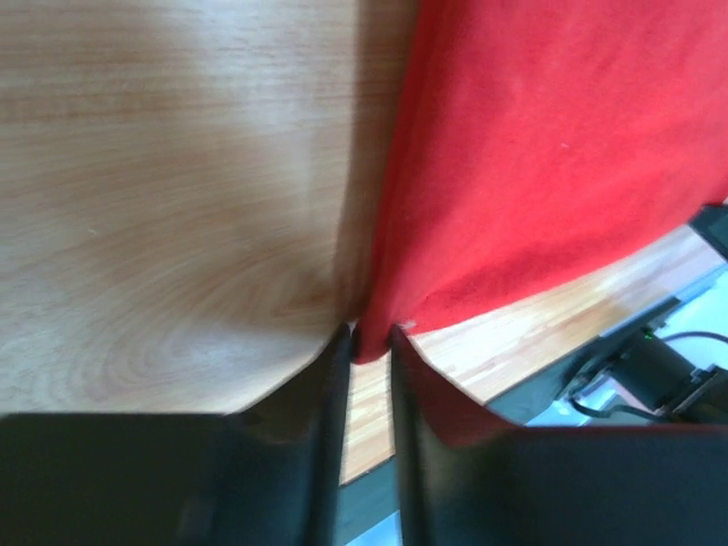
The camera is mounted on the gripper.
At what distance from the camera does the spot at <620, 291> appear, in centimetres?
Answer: Somewhere near 34.4 cm.
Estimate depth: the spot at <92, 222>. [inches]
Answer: I'd say 3.1 in.
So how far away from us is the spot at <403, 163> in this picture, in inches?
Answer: Around 4.3 in.
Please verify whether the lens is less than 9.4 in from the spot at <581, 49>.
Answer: Yes
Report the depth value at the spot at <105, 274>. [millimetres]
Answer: The depth is 86 mm.
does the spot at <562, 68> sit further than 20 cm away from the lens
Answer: No
